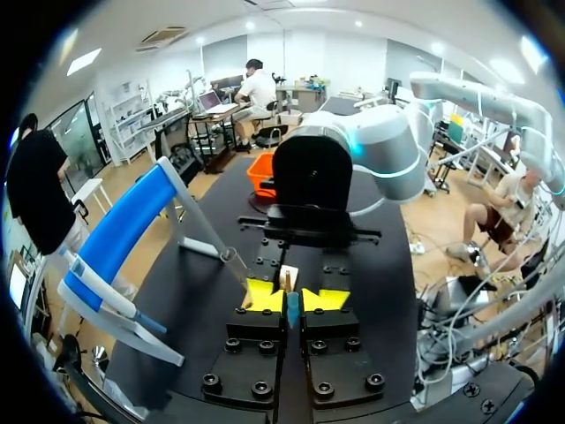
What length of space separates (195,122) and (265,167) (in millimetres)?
1549

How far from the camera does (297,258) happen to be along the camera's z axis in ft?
1.48

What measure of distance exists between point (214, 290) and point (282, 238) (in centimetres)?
29.9

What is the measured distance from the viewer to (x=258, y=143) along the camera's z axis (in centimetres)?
188.4

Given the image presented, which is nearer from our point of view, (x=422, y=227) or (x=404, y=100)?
(x=422, y=227)

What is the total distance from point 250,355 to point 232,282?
1.191 ft

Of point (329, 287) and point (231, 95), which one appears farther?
point (231, 95)

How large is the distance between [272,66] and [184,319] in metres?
5.30

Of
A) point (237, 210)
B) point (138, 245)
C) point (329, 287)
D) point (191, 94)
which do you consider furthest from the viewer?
point (191, 94)

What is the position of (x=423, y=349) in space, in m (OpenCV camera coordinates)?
(0.751, 0.732, 0.681)

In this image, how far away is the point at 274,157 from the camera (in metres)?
0.15

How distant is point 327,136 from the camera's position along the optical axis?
129 mm

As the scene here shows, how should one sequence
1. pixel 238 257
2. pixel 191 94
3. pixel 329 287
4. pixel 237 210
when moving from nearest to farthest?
pixel 329 287 → pixel 238 257 → pixel 237 210 → pixel 191 94

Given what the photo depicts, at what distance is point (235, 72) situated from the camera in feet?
12.32

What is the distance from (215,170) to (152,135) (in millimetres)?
3092

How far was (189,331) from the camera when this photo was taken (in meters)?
0.31

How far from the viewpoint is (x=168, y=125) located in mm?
905

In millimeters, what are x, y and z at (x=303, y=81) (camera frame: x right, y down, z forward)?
(238, -2926, 3134)

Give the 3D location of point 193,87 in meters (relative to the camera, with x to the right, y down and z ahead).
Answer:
(-1.502, -2.045, 2.036)

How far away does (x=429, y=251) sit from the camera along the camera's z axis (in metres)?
1.34

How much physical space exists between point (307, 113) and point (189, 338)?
13.014 feet

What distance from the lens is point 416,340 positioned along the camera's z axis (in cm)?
28.1

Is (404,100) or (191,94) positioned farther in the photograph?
(404,100)
